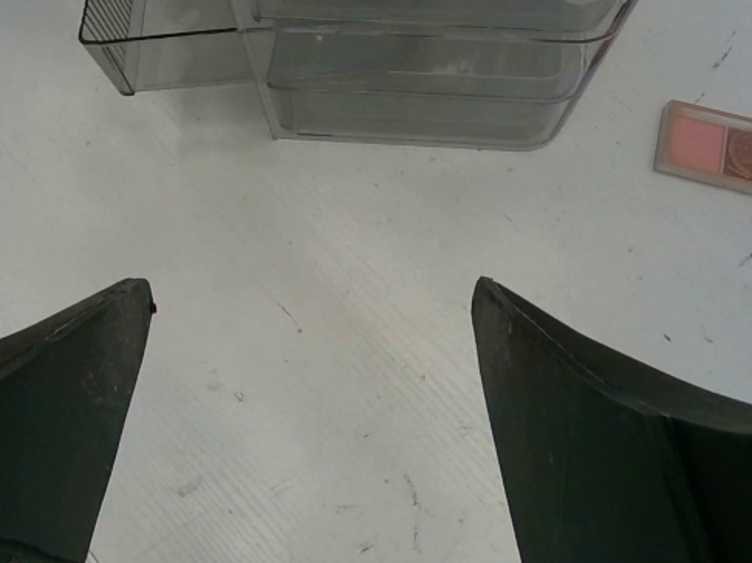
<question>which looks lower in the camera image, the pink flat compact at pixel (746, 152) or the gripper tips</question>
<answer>The gripper tips</answer>
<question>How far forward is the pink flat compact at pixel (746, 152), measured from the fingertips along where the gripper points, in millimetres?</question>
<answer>Around 180 millimetres</answer>
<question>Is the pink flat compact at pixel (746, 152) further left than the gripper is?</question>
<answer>No</answer>
